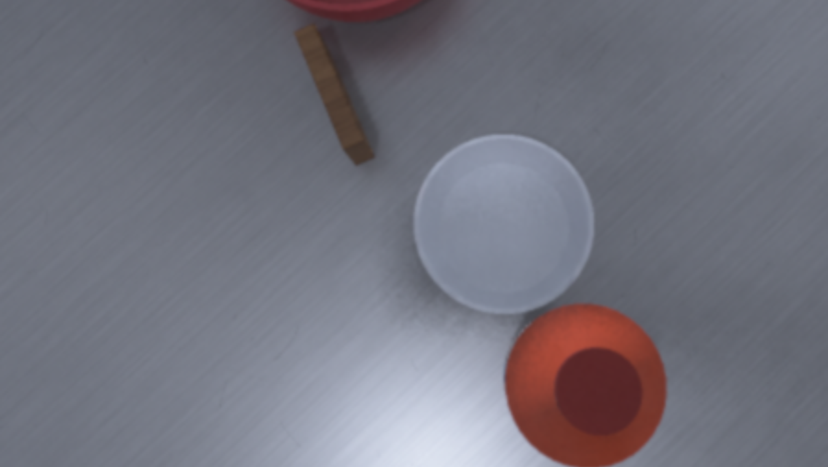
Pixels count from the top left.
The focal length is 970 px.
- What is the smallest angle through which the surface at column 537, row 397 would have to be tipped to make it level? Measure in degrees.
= 61
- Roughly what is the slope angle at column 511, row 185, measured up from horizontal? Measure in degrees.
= 0
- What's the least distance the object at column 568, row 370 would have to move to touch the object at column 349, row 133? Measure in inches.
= 5
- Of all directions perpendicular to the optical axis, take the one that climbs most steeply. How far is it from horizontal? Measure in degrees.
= 8
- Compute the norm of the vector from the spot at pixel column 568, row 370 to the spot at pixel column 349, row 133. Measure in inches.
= 8
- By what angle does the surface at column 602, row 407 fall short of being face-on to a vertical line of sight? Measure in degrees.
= 0
